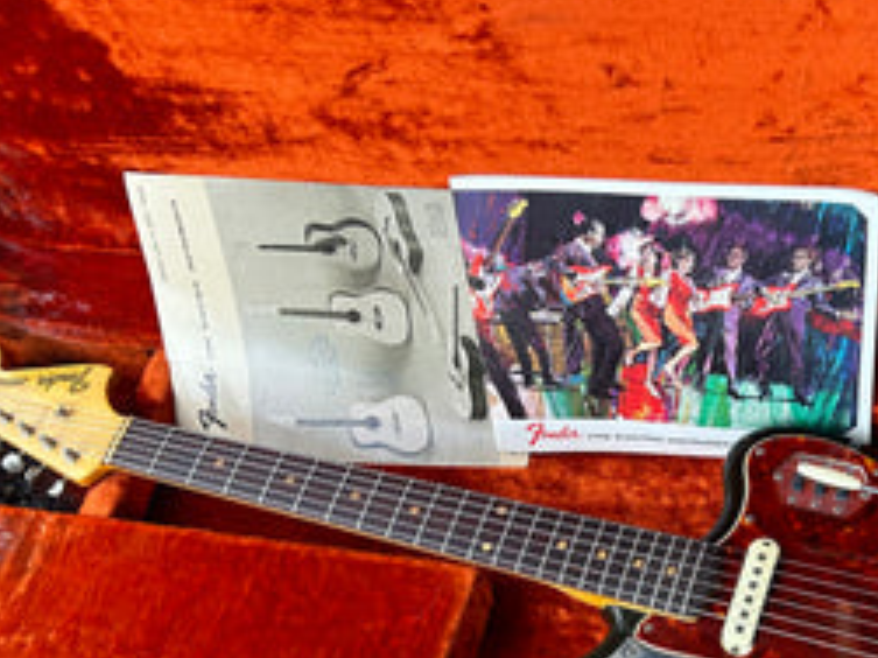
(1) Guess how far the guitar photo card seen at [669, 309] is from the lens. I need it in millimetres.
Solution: 1130 mm
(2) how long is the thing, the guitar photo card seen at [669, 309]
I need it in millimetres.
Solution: 286 mm
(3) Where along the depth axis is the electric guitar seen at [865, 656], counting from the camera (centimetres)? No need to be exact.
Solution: 106 cm
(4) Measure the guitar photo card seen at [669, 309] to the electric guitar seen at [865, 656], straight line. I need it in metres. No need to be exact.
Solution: 0.28 m
